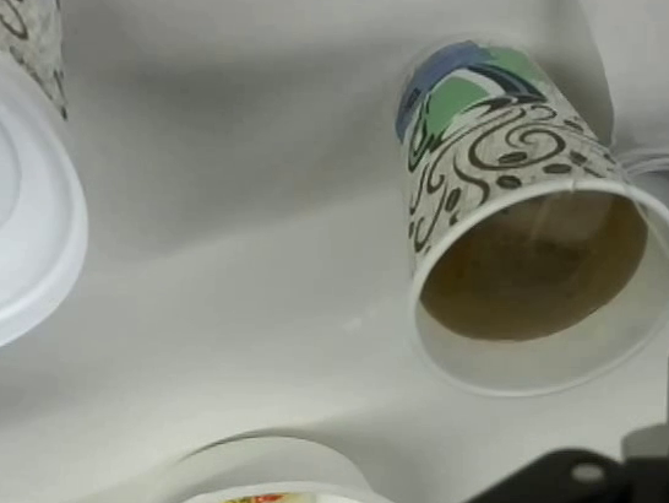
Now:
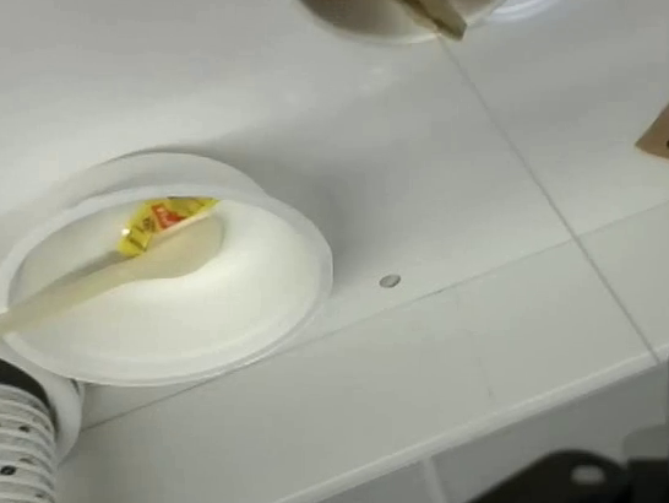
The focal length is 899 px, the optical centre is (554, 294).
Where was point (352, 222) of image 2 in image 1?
[438, 493]
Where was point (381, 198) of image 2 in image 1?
[470, 471]
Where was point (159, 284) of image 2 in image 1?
out of view
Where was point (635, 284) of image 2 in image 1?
out of view
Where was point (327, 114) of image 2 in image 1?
[428, 399]
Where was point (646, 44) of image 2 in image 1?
out of view
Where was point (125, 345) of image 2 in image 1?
out of view
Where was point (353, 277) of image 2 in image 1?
out of view
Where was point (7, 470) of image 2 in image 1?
out of view
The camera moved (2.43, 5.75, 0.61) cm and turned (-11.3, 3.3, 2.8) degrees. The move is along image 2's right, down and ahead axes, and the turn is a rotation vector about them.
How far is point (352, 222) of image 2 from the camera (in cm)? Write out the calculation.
Match in image 1: (438, 493)
Lens distortion: small
Without the rotation = (438, 493) rotated by (11.3, -3.3, -2.8) degrees = (394, 320)
Disparity in y = 320 − 222 = 98 px
Pixels from centre = 320 − 294 = 26 px
Depth = (focal length × move down − pixels from centre × move ahead) ÷ disparity = (899 × 5.75 − 26 × 0.61) ÷ 98 = (5169.25 − 15.86) ÷ 98 = 5153.39 ÷ 98 = 52.6 cm
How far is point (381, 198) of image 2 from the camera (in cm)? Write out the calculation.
Match in image 1: (470, 471)
Lens distortion: small
Without the rotation = (470, 471) rotated by (11.3, -3.3, -2.8) degrees = (424, 297)
Disparity in y = 297 − 198 = 99 px
Pixels from centre = 297 − 294 = 3 px
Depth = (focal length × move down − pixels from centre × move ahead) ÷ disparity = (899 × 5.75 − 3 × 0.61) ÷ 99 = (5169.25 − 1.83) ÷ 99 = 5167.42 ÷ 99 = 52.2 cm
